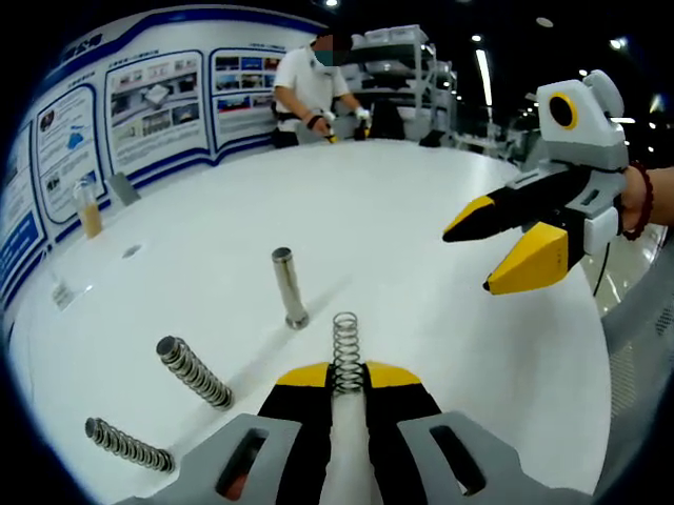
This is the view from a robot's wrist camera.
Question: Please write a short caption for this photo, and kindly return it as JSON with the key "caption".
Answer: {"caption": "A yellow-tipped gripper works among small metal parts on a white table"}

Question: Need depth of pixel column 365, row 96 from the camera. I need it in cm. Return JSON.
Answer: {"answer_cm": 202.2}

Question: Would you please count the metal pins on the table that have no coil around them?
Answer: There is one metal pin without a coil around it.

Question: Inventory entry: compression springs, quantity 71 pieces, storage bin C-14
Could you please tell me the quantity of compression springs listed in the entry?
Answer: The entry lists 71 pieces of compression springs.

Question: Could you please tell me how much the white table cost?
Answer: The photo can't tell me that.

Question: Roughly how far is the bare pin near column 288, row 284 from pixel column 284, row 336 in the actual scene? I need it in cm. Return JSON.
Answer: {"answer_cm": 4.1}

